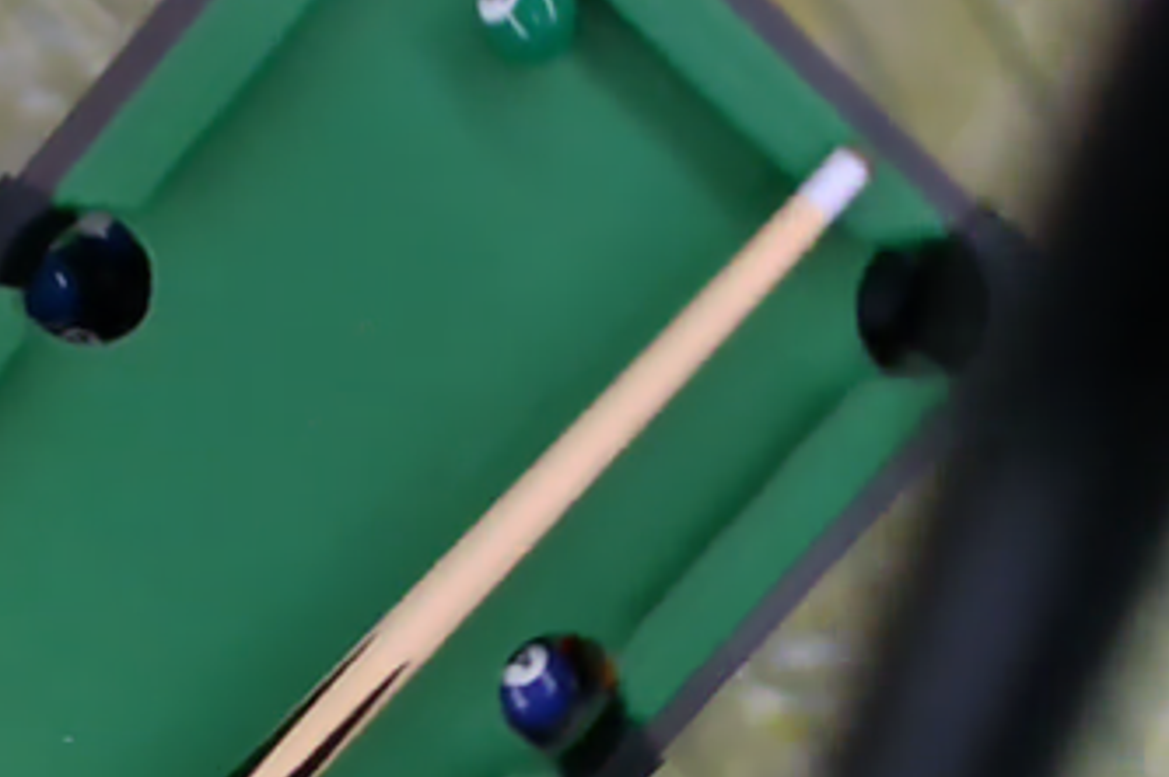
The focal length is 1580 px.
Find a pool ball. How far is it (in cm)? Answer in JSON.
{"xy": [526, 5], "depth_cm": 40.0}
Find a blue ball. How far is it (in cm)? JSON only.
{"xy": [540, 691], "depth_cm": 45.4}
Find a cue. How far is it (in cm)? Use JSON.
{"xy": [558, 481], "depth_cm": 41.5}
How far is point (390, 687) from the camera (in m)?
0.417
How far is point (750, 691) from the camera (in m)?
0.512
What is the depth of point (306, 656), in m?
0.446
